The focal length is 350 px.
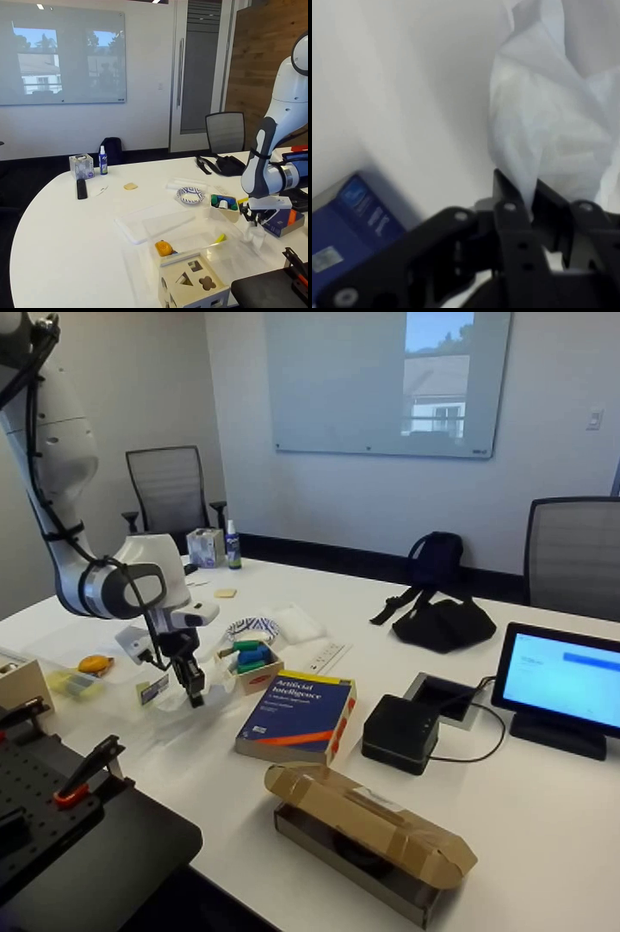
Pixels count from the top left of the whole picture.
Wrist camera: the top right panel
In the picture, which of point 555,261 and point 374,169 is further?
point 374,169

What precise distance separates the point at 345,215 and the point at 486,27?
13.6 cm

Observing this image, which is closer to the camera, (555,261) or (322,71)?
(555,261)

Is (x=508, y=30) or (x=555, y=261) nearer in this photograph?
(x=555, y=261)

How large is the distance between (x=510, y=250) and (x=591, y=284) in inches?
0.86

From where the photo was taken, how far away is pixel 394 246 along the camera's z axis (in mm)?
103

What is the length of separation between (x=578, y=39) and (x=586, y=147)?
0.075m

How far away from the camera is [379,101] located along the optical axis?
225 mm

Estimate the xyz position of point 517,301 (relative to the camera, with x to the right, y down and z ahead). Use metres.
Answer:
(0.011, 0.032, 0.075)

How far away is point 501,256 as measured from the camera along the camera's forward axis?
0.094 metres

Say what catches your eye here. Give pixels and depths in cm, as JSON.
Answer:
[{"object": "thin white crumpled wipe", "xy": [554, 119], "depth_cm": 16.4}]

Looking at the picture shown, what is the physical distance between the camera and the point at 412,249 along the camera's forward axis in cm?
10.1

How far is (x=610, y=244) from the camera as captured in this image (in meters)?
0.100

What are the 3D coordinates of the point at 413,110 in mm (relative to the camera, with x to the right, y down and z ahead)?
(-34, -28, 225)

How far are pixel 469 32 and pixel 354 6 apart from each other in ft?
0.232

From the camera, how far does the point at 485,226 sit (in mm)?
125

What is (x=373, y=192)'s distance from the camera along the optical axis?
233mm

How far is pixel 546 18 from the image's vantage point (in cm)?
18.0
